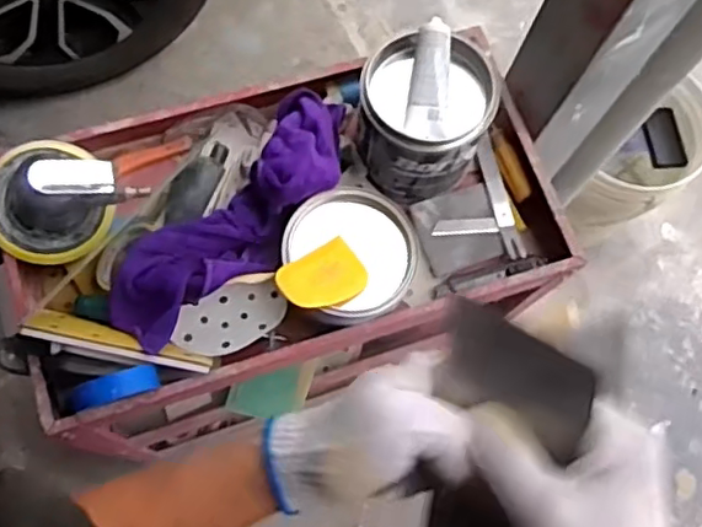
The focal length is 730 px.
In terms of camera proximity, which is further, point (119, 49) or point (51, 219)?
point (119, 49)

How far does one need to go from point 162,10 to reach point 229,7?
28.9cm

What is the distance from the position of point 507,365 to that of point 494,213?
1.982 feet

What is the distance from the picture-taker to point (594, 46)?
2.522 ft

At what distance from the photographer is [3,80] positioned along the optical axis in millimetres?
1581

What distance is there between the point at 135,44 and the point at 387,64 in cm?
104.4

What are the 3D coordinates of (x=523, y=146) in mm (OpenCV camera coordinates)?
(217, -147, 935)

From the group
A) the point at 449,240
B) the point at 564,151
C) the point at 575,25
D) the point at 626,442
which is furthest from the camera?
the point at 564,151

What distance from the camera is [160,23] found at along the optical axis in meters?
1.63

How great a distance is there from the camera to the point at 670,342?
1.64 m

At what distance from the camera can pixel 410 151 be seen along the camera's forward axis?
0.85 metres

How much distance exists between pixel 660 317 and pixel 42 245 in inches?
53.37

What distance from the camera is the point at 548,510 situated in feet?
1.05

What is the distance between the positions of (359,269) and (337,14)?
121.7 cm

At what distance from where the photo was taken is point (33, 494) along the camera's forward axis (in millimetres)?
358

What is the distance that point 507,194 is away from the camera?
3.101 ft

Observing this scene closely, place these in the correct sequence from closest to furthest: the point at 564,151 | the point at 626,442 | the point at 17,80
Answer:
the point at 626,442 → the point at 564,151 → the point at 17,80

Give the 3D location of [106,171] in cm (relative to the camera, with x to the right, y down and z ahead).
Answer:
(-27.2, -10.2, 80.3)

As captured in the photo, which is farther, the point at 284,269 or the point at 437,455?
the point at 284,269

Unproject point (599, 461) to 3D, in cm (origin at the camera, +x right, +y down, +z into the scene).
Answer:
(11.1, 8.9, 32.9)

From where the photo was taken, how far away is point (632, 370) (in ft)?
5.28

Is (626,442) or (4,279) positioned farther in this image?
(4,279)

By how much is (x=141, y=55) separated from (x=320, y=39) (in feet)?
1.45
